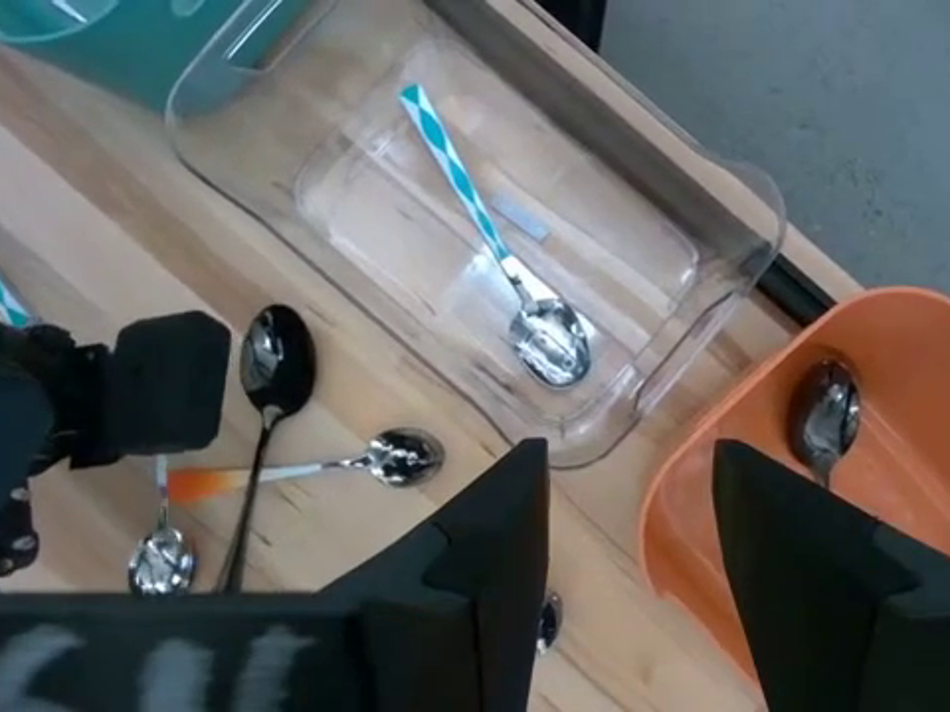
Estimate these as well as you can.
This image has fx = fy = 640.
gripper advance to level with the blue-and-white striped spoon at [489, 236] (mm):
283
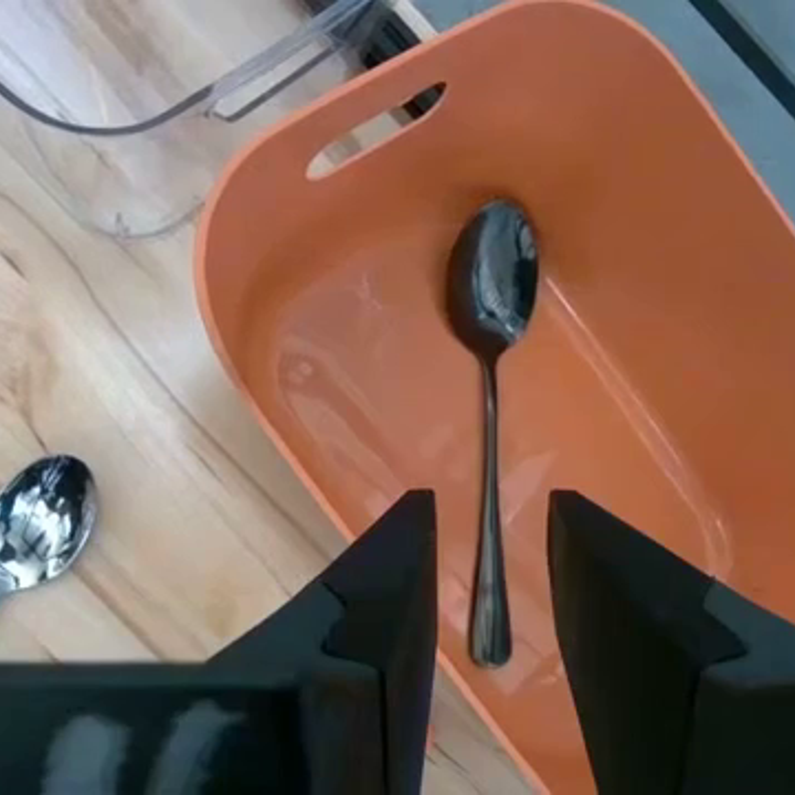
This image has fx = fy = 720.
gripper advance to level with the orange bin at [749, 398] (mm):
187
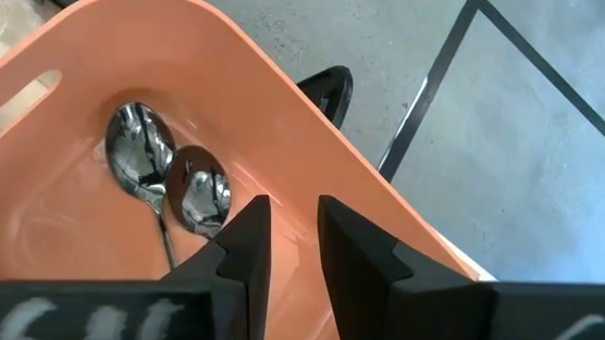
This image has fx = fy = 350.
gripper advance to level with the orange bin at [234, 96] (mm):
98
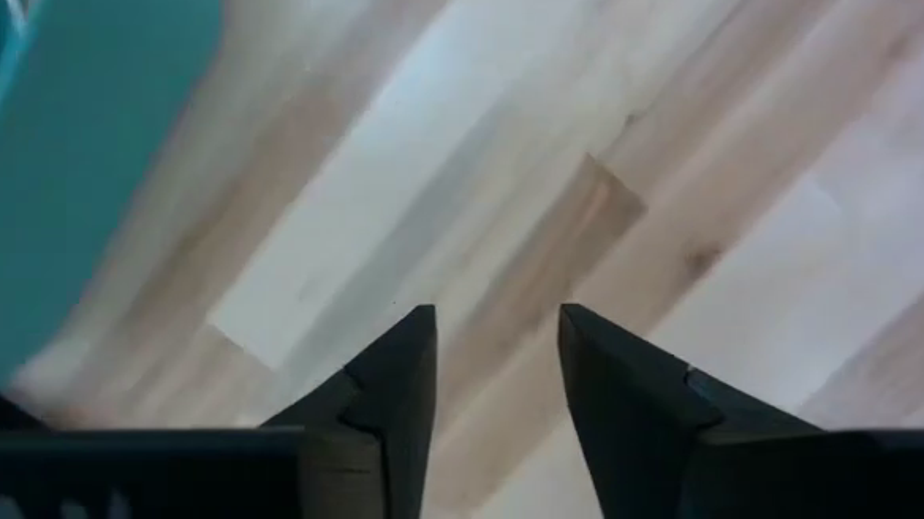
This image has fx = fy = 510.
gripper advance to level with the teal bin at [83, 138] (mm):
67
